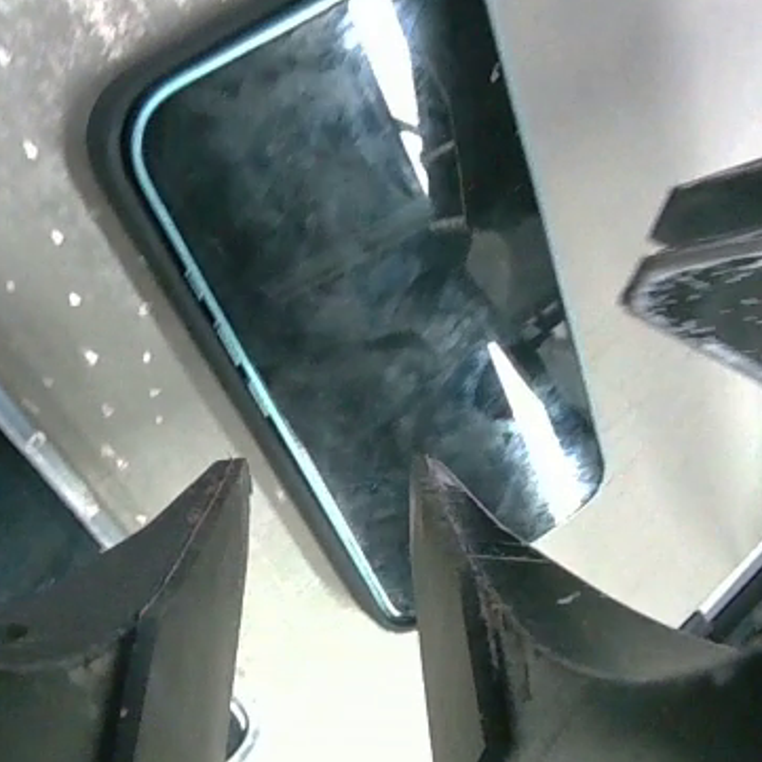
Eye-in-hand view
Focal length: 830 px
### Say whether the phone near (321, 184) is less than 8.8 cm from the pincer tips. Write 1 for yes and 0 for no.
1

